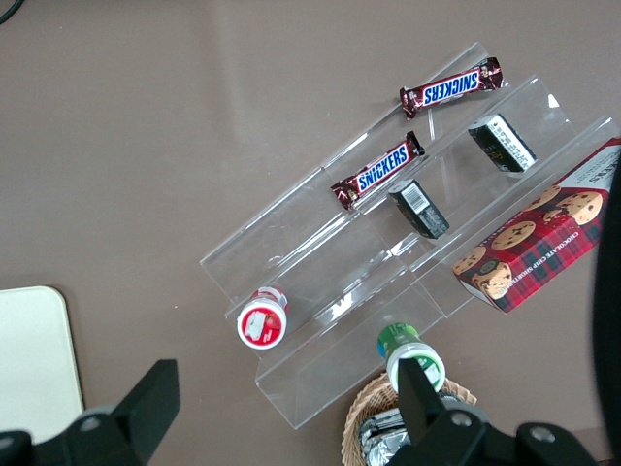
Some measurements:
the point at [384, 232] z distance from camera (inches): 23.5
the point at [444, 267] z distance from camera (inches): 18.4
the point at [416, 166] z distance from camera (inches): 19.8
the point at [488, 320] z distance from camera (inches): 23.9
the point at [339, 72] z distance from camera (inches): 22.5
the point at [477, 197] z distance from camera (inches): 23.0
